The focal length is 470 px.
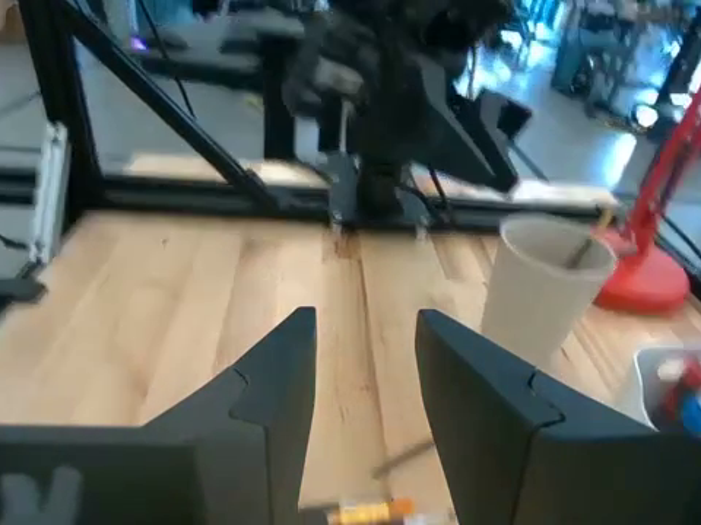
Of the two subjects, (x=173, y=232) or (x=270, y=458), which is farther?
(x=173, y=232)

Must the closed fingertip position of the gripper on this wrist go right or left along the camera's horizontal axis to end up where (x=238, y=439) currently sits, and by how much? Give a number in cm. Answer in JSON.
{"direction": "left", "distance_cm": 1.8}

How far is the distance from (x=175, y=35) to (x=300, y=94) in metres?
1.02

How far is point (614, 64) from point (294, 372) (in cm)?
531.1

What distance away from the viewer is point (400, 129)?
276 mm

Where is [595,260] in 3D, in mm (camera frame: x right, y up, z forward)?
(194, 2, 383)

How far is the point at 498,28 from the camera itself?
12.22 inches

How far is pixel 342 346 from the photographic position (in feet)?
1.40

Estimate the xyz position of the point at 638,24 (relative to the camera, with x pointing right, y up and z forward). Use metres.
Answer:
(2.509, 2.078, 4.203)

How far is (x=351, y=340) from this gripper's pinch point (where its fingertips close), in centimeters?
33.1

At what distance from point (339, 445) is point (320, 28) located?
27.4 centimetres

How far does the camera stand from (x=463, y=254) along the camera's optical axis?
582 millimetres

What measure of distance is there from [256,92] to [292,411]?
1053 mm

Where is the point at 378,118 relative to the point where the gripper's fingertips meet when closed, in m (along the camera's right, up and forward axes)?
(0.011, 0.102, 0.164)

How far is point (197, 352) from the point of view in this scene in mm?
402

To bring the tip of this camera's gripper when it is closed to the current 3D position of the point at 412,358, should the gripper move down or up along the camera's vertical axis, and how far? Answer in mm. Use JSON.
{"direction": "down", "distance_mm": 67}

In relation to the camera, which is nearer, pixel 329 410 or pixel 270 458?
pixel 270 458

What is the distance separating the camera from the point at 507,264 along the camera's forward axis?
369mm

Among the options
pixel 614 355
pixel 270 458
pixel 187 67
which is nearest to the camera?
pixel 270 458

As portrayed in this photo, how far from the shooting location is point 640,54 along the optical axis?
14.033 ft

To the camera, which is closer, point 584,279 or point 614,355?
point 584,279

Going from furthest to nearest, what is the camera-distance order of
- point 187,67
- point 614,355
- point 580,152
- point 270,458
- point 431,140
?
point 580,152 → point 187,67 → point 614,355 → point 431,140 → point 270,458

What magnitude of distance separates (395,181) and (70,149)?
379 millimetres

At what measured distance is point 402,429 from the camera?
36.1 cm

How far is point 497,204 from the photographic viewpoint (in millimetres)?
665

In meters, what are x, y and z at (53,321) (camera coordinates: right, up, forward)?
(-0.268, -0.053, 0.412)

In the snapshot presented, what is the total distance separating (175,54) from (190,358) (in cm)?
85.8
